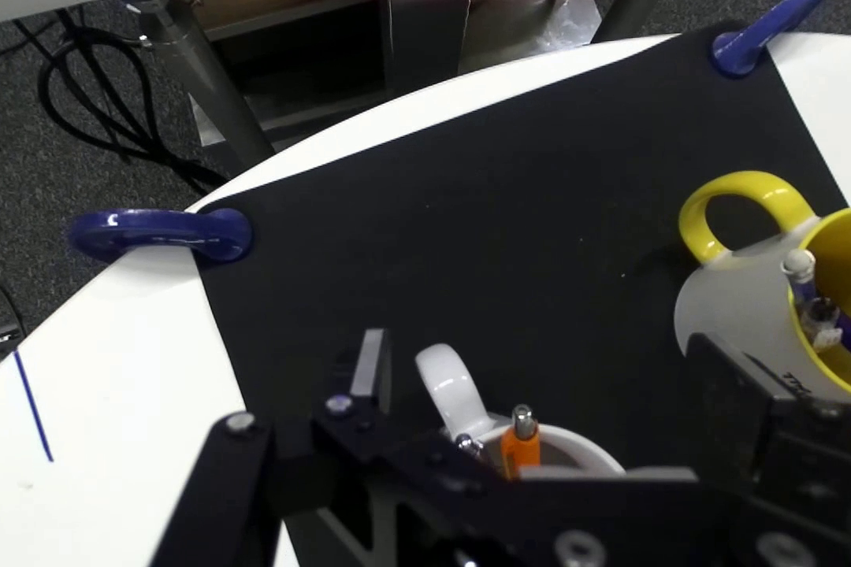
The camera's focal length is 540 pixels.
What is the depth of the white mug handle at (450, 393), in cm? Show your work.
Real size: about 1.8 cm
Endpoints: (434, 402), (474, 382)
Size in pixels = sqrt((474 - 434)^2 + (402 - 382)^2) = 45 px
Depth = focal length * real size / size in pixels = 540 * 1.8 / 45 = 21.6 cm
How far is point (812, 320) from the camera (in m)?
0.193
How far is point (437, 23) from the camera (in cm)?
53.8
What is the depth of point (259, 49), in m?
0.729
